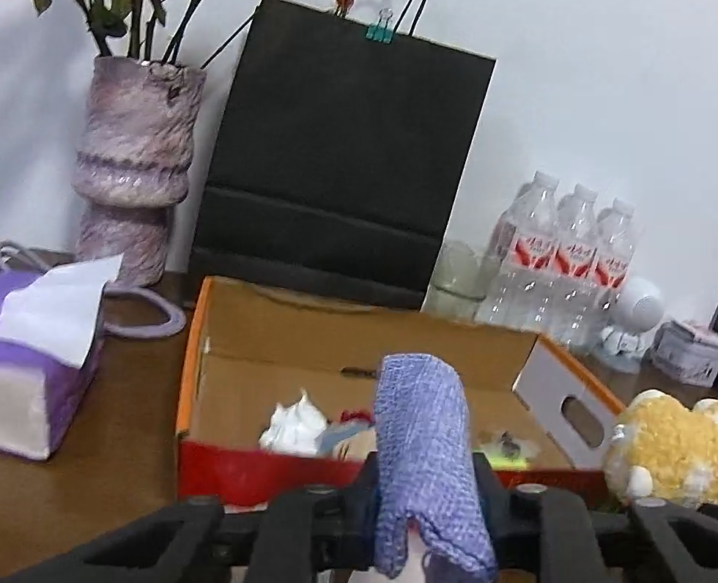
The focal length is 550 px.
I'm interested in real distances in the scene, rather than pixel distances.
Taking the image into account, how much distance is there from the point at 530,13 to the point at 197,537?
2.276ft

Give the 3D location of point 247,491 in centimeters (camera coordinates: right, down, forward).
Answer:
(-5.7, 9.7, 25.4)

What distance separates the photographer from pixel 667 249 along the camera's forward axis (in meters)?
0.737

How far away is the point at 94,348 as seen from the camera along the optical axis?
35.8 centimetres

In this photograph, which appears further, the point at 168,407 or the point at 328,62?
the point at 328,62

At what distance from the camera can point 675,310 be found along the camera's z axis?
0.776 m

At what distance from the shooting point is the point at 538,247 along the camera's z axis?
653 millimetres

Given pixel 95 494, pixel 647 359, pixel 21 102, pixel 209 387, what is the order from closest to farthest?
pixel 95 494, pixel 209 387, pixel 21 102, pixel 647 359

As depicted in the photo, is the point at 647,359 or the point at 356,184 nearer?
the point at 356,184

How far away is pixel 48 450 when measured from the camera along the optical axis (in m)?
0.283

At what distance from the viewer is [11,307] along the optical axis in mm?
298

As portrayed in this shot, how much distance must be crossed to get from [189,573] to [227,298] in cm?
39.1

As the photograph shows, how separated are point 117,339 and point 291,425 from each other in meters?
0.208

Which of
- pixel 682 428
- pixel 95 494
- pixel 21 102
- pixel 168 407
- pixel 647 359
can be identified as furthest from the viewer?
pixel 647 359

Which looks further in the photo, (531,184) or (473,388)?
(531,184)

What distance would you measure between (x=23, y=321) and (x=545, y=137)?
617mm

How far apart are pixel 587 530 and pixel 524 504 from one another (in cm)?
2.2

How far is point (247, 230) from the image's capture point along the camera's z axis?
1.782ft

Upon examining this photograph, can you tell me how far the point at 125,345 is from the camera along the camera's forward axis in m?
0.448

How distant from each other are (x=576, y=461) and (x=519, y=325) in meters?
0.288

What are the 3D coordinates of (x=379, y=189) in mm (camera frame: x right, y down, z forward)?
(19, -104, 550)

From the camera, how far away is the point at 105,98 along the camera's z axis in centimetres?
47.4

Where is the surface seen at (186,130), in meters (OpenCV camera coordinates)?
(-0.181, -0.167, 0.533)
